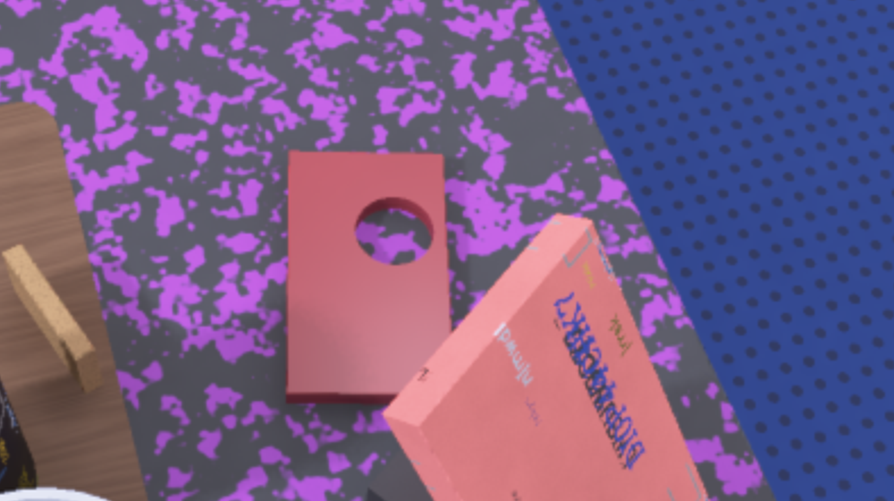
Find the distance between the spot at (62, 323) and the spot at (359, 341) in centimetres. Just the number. 11.6
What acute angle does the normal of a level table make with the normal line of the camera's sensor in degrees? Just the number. 31
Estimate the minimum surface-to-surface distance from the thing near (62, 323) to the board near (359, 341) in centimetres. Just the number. 7.2
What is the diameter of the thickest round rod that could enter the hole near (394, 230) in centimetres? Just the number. 3.3
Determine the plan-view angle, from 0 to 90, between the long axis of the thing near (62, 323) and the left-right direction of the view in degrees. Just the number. 53
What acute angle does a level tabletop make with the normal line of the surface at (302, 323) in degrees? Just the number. 90
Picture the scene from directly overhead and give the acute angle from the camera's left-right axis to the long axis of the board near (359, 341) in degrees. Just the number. 87
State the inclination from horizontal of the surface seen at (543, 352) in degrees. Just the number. 55
